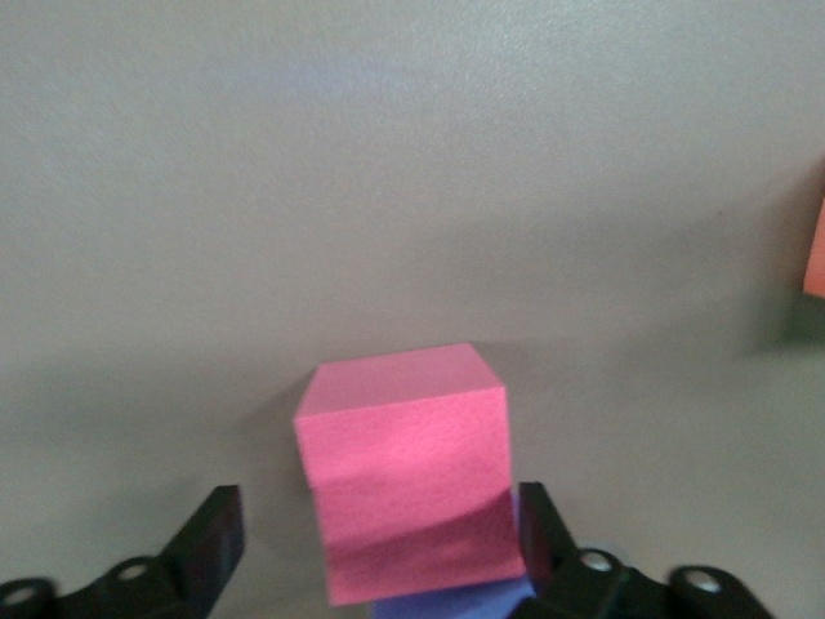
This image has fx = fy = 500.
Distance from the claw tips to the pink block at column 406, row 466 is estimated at 2.6 cm.
